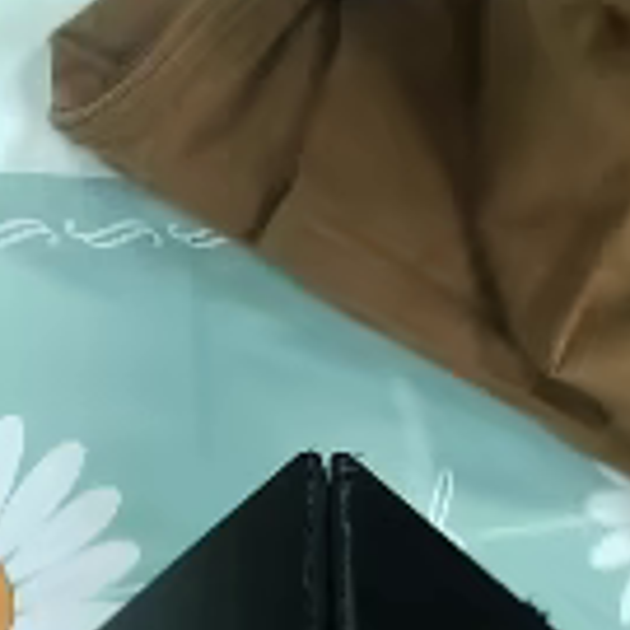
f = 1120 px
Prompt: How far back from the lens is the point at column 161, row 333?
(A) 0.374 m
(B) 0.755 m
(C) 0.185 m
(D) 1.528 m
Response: A

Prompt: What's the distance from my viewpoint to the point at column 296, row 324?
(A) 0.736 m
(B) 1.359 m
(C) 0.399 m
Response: C

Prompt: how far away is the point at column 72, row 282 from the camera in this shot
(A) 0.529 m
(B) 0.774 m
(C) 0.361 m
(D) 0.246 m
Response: C

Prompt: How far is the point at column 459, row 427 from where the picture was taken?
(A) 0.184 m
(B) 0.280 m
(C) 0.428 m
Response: C

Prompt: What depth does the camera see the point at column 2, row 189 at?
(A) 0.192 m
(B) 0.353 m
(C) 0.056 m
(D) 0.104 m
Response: B

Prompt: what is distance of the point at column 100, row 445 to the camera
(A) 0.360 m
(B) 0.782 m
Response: A

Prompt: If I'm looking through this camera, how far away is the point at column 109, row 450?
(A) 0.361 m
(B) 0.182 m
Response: A

